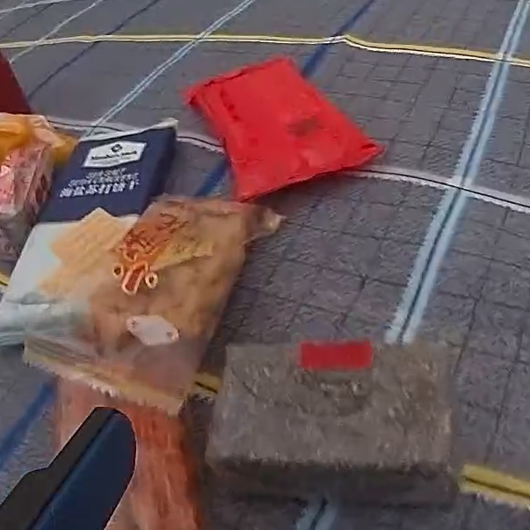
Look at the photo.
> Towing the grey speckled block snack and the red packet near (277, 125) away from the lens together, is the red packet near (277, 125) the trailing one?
No
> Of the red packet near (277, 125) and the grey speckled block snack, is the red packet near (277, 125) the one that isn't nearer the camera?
Yes
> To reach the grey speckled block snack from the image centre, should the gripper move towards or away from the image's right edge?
Towards
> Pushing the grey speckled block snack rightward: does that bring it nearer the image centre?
No
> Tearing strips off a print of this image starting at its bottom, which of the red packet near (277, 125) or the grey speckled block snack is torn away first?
The grey speckled block snack
